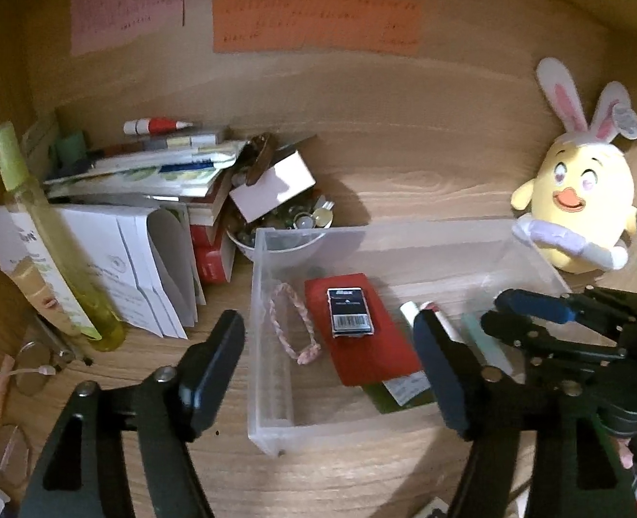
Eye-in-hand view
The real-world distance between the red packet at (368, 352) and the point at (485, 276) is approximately 8 inches.
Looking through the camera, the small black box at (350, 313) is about 8 inches away.
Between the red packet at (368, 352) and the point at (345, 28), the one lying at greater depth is the point at (345, 28).
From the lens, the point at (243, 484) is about 6 inches away.
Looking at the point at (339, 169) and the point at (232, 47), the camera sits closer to the point at (232, 47).
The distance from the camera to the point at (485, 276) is 12 inches.
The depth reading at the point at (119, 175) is 8 inches.
